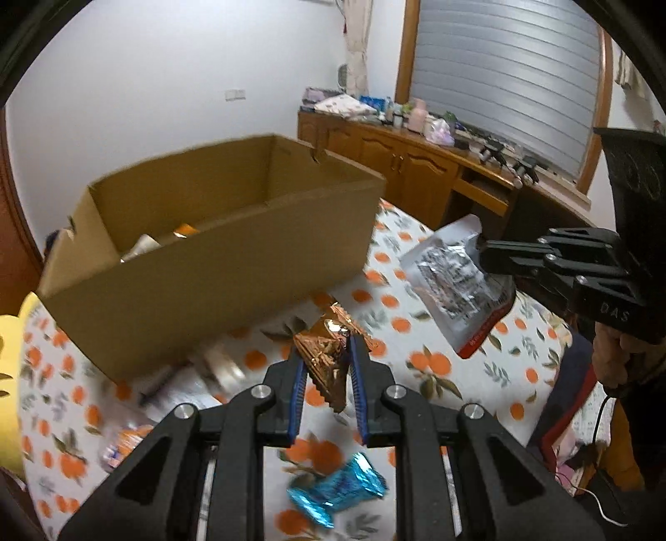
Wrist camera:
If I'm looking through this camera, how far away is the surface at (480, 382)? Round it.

approx. 21 cm

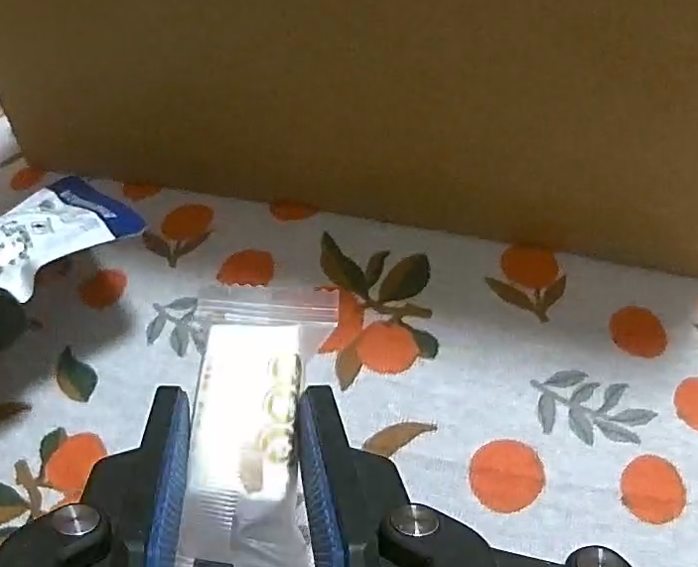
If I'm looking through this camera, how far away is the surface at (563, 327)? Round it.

approx. 18 cm

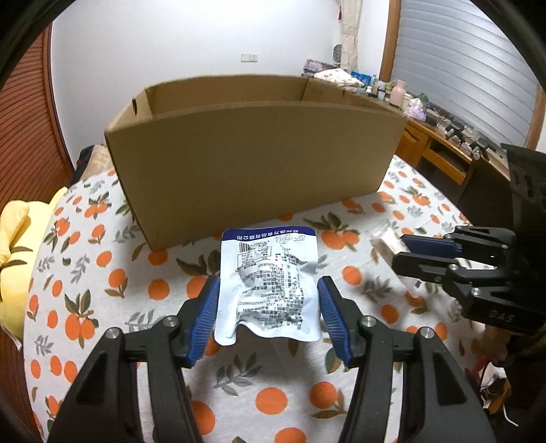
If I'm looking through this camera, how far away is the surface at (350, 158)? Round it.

approx. 20 cm

